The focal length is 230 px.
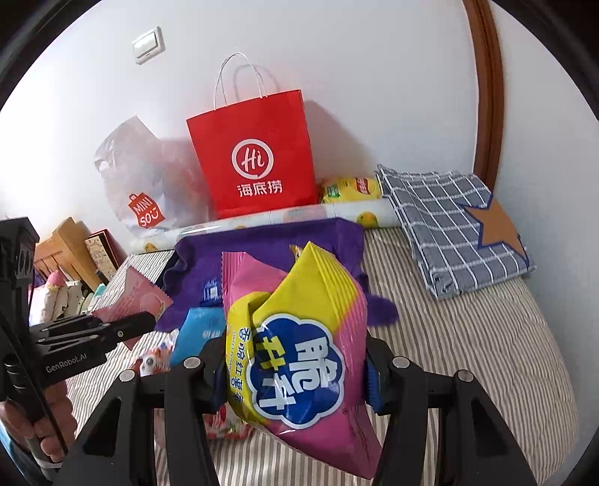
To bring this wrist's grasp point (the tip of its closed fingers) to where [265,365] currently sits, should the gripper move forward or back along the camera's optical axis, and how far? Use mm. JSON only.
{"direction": "back", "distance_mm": 55}

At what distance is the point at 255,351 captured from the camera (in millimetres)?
76

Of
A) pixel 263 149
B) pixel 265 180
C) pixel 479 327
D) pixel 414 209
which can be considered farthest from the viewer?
pixel 265 180

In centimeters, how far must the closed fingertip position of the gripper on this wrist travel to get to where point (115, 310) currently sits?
15.8

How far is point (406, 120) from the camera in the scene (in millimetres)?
420

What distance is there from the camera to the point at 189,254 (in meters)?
0.441

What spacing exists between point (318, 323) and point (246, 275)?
0.040m

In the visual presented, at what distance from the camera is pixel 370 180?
0.505 metres

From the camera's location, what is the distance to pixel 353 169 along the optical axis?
520mm

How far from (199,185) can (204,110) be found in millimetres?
186

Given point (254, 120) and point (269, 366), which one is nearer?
point (269, 366)

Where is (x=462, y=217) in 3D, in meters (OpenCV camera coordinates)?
(0.322, -0.082, 0.356)

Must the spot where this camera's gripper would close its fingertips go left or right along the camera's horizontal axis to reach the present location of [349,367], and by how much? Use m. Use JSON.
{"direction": "right", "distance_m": 0.018}

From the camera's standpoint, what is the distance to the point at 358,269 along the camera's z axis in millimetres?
307

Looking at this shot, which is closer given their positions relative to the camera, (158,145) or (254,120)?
(254,120)

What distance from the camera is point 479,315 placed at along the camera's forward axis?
24.4cm

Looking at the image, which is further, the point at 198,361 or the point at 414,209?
the point at 414,209

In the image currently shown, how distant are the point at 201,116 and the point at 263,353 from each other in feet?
1.451

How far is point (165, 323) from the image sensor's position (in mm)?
297

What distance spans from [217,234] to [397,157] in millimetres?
455

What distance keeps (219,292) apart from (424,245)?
32.0cm

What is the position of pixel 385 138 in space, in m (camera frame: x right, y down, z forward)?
(0.209, -0.284, 0.459)

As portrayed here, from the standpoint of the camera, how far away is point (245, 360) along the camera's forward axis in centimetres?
7.4

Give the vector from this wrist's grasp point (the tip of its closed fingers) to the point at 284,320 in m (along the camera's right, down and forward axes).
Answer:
(-0.005, -0.015, -0.051)

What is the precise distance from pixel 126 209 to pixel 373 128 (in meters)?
0.630

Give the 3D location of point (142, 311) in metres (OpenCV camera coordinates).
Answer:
(-0.131, 0.045, 0.162)

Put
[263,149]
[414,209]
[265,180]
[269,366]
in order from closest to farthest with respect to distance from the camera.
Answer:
1. [269,366]
2. [414,209]
3. [263,149]
4. [265,180]
